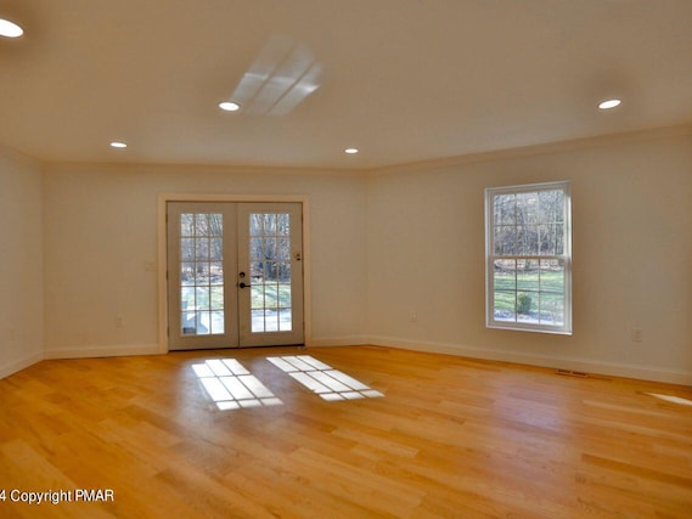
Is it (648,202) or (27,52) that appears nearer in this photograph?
(27,52)

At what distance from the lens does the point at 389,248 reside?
513 cm

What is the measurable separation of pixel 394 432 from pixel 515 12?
103 inches

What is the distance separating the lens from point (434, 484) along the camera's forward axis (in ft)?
6.84

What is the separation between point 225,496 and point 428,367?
269 centimetres

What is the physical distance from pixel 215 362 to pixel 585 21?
4431 millimetres

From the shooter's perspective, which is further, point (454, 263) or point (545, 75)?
point (454, 263)

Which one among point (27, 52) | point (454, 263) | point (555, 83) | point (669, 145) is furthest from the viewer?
point (454, 263)

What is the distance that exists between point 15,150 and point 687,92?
6.17 metres

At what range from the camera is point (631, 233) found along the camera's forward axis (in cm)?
374

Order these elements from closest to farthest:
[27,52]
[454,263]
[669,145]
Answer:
[27,52] < [669,145] < [454,263]

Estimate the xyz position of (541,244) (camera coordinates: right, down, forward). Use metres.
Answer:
(2.18, -0.16, 4.21)

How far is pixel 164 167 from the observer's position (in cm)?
484

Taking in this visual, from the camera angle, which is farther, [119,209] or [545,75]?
[119,209]

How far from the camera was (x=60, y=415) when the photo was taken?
304 cm

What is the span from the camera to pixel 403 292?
5054 mm

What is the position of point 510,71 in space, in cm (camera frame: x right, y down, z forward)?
(105, -120, 241)

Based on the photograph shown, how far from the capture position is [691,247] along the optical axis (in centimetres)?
353

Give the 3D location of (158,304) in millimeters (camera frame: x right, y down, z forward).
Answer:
(-2374, 571, 4848)

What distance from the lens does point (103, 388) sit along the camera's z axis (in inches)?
143

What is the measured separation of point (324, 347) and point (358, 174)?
2.41m

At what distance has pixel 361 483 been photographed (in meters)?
2.10

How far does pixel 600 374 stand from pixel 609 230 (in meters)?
1.49
